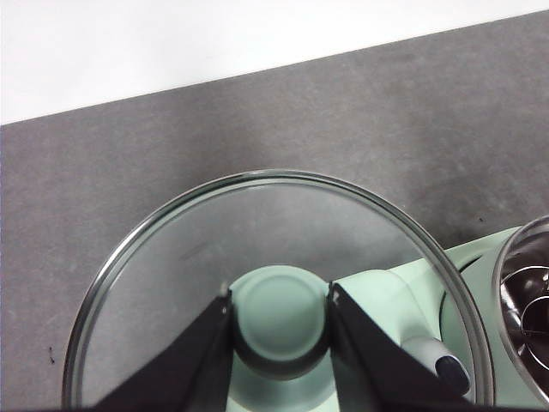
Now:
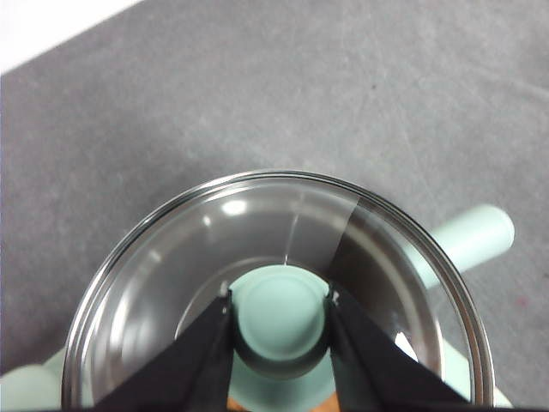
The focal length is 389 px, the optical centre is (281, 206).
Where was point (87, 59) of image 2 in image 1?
[394, 65]
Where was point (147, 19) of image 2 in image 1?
[444, 47]
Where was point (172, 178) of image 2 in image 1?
[444, 179]
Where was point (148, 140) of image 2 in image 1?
[430, 144]
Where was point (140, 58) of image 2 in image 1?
[434, 77]
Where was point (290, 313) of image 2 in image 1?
moved
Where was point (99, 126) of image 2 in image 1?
[395, 120]
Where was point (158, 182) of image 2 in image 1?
[432, 178]
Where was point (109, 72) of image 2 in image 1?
[408, 80]
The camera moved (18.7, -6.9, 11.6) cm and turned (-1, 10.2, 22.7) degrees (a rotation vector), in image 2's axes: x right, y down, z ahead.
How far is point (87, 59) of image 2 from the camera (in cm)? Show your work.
In image 1: (394, 65)
Lens distortion: small
Without the rotation = (394, 65) rotated by (1, -10.2, -22.7) degrees = (261, 42)
Disparity in x = 261 - 87 = 174 px
Pixels from centre = 261 - 281 = -20 px
Depth = (focal length * move right - pixels from centre * move ahead) / disparity = (389 * 18.7 - (-20) * 11.6) / 174 = (7274.3 - (-232)) / 174 = 7506.3 / 174 = 43.1 cm
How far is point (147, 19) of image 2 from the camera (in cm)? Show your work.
In image 1: (444, 47)
Lens distortion: small
Without the rotation = (444, 47) rotated by (1, -10.2, -22.7) degrees = (299, 10)
Disparity in x = 299 - 147 = 152 px
Pixels from centre = 299 - 281 = 18 px
Depth = (focal length * move right - pixels from centre * move ahead) / disparity = (389 * 18.7 - 18 * 11.6) / 152 = (7274.3 - 208.8) / 152 = 7065.5 / 152 = 46.5 cm
